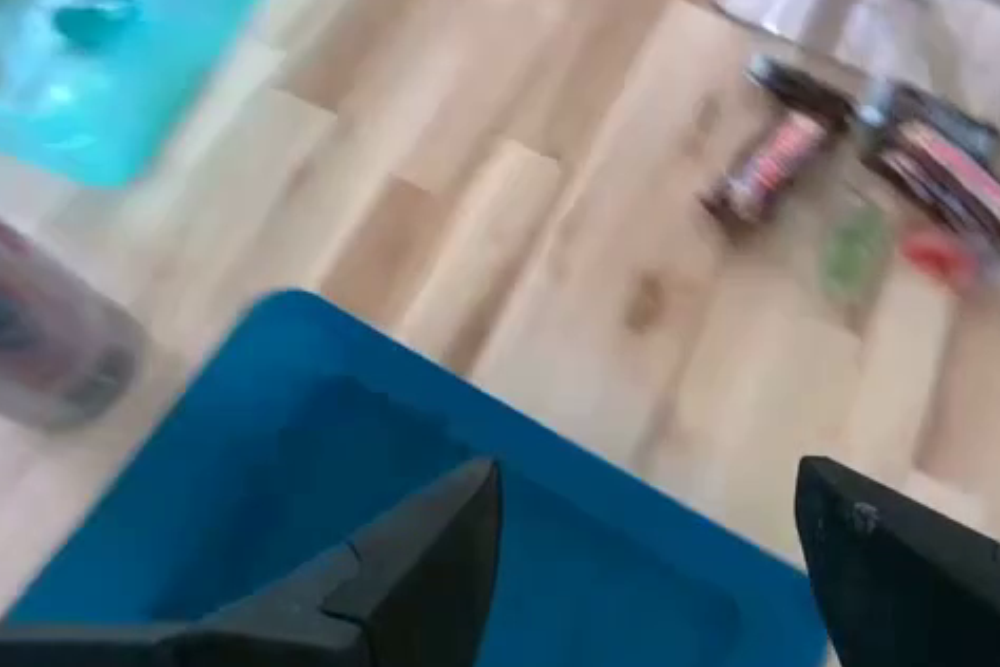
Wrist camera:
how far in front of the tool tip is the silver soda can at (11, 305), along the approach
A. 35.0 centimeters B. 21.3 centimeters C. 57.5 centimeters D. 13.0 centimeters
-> D
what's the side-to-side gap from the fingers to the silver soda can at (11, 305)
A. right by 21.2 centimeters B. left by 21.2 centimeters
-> B
